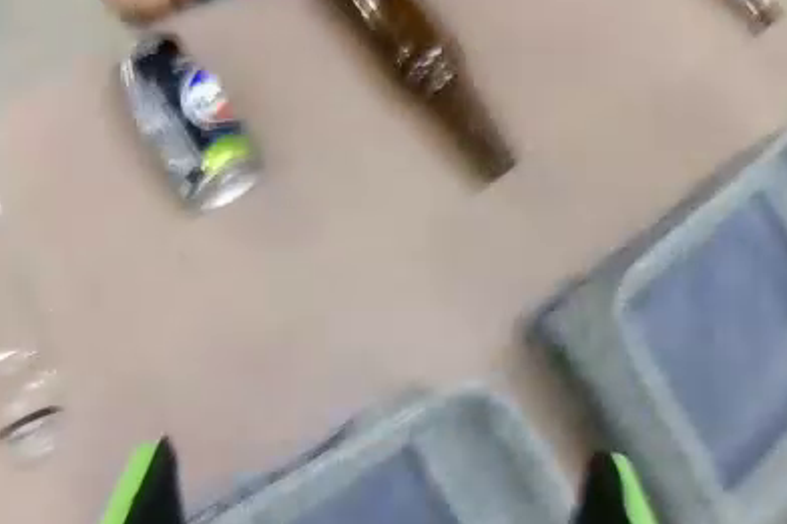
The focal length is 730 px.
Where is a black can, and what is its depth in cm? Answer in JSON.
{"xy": [191, 125], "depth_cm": 43.5}
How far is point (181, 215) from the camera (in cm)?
46.6
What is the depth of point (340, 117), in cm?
49.7
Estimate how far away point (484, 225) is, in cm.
48.6
